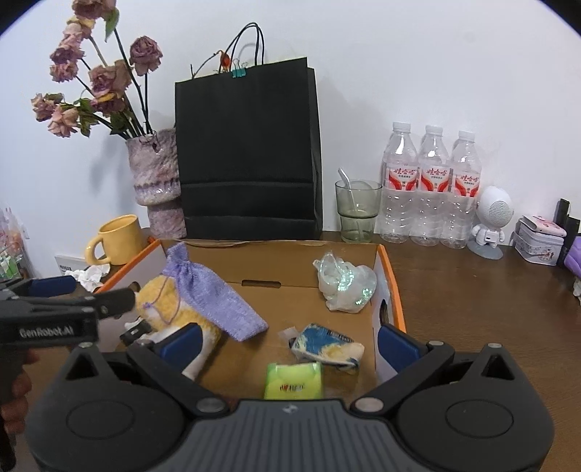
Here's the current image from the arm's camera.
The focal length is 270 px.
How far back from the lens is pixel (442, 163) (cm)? 40.4 cm.
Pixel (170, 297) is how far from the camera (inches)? 10.3 in.
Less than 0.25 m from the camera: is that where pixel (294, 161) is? No.
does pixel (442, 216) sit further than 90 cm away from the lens No.
